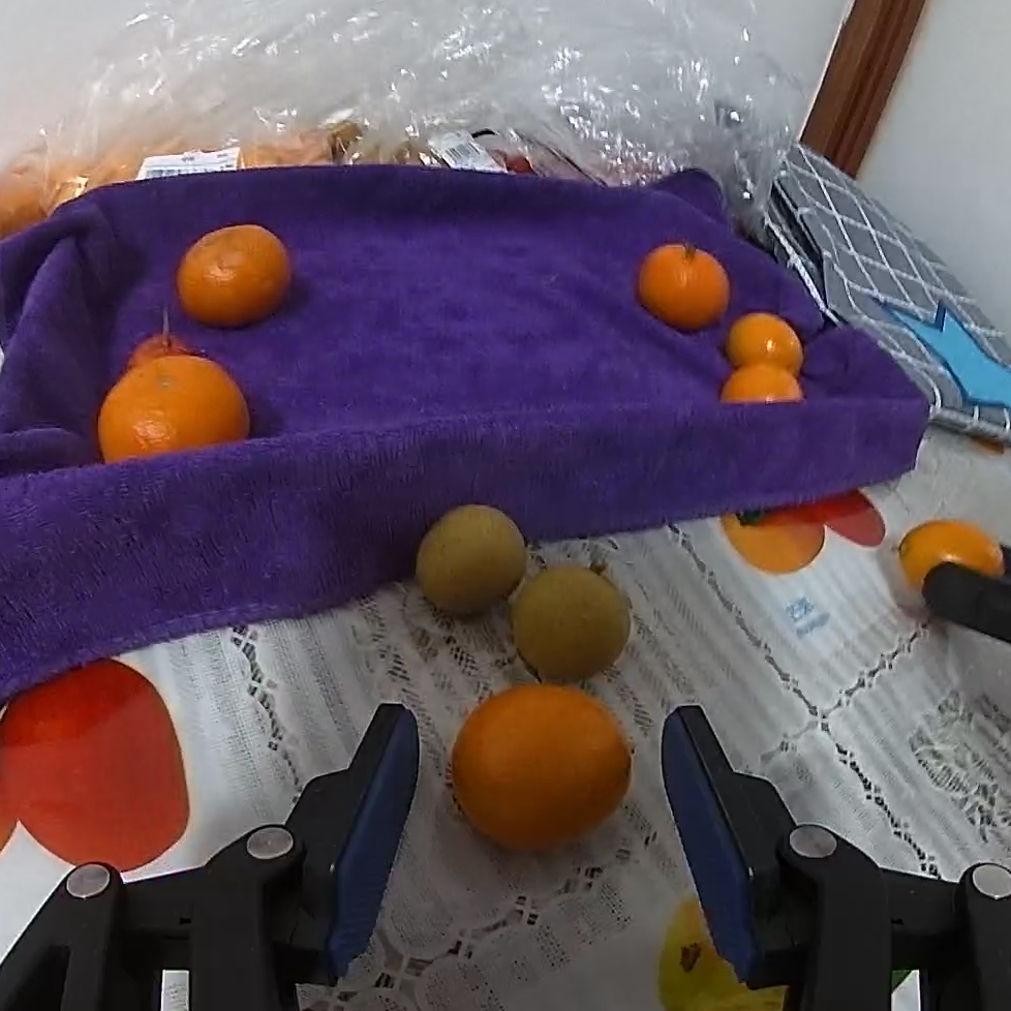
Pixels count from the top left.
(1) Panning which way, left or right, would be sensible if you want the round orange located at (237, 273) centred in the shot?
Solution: left
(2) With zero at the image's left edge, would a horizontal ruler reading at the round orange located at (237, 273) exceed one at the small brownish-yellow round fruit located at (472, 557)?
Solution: no
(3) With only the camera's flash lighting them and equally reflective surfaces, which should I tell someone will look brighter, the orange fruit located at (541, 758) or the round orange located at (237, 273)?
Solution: the orange fruit
